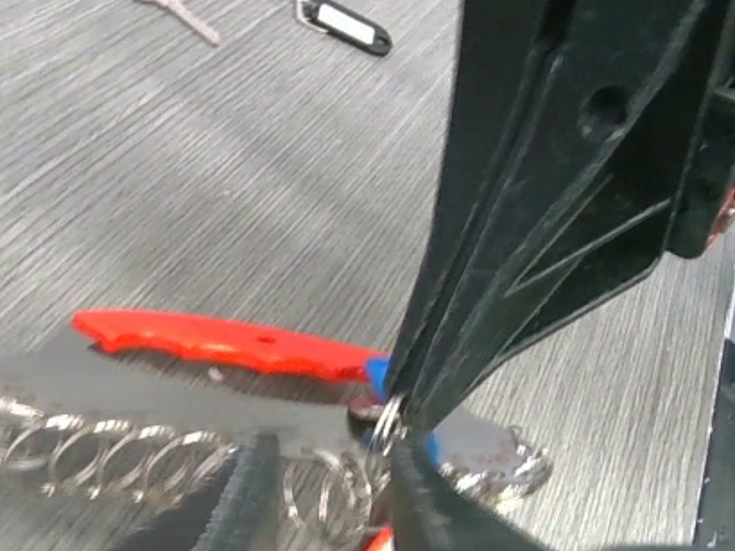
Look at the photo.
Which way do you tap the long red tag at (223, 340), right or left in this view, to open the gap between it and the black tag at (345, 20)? Left.
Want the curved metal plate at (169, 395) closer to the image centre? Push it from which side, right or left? Left.
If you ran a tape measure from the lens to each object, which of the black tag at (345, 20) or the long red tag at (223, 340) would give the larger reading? The black tag.
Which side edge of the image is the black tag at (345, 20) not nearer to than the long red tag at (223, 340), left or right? Left.
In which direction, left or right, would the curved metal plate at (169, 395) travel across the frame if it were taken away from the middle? Left.
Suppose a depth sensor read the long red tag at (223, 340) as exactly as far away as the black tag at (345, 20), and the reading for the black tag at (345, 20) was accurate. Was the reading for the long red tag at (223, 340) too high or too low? Too high.
